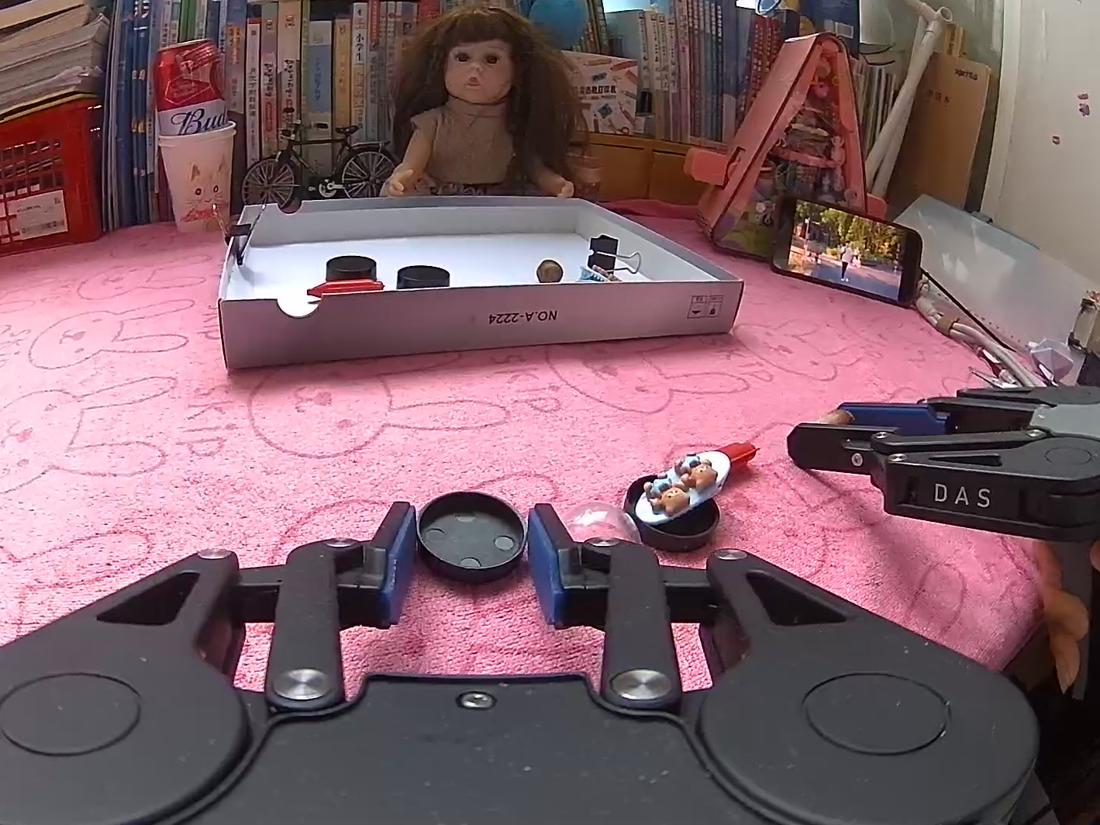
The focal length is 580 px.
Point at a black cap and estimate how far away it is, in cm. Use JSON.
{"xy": [344, 267], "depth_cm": 35.8}
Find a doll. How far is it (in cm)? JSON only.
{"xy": [486, 103], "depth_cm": 50.6}
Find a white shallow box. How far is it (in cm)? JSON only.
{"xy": [490, 243], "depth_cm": 47.1}
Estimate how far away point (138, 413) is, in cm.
22.1
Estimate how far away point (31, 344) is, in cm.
27.0
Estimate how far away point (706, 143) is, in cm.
71.5
